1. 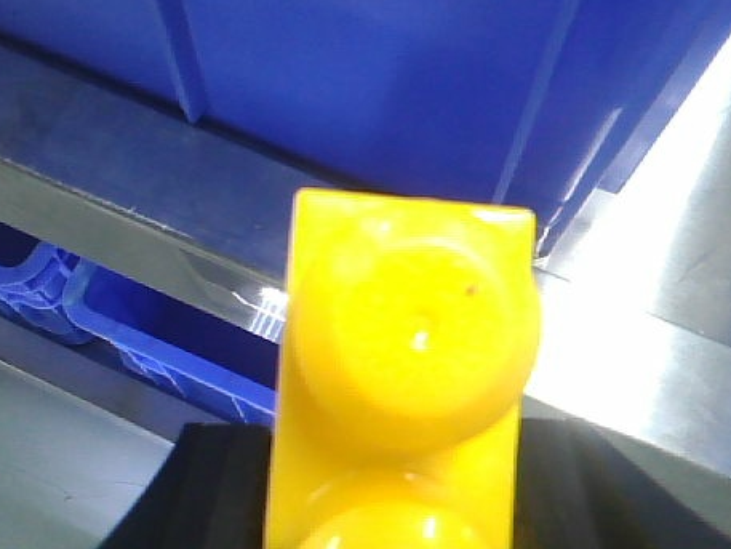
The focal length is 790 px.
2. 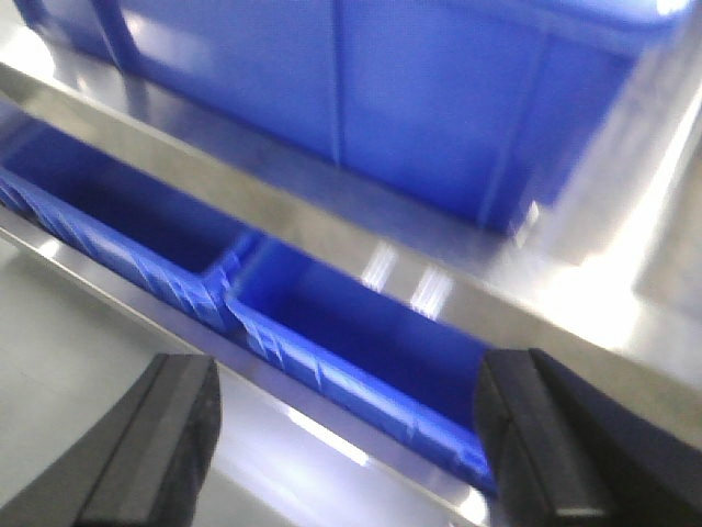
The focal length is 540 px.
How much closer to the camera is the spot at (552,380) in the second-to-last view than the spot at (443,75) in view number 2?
0.042m
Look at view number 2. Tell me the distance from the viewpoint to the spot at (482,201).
about 0.312m
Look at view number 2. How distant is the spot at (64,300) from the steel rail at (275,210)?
about 1.161m
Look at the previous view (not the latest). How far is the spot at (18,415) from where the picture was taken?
about 1.127m
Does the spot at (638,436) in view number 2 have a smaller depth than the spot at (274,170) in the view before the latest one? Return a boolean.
true
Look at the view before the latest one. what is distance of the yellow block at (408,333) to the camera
about 0.084m
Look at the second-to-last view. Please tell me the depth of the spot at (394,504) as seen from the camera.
about 0.090m
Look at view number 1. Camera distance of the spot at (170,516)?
about 0.091m
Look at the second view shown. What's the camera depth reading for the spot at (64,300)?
about 1.317m
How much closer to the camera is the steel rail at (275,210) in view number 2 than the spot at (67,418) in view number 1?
0.766m
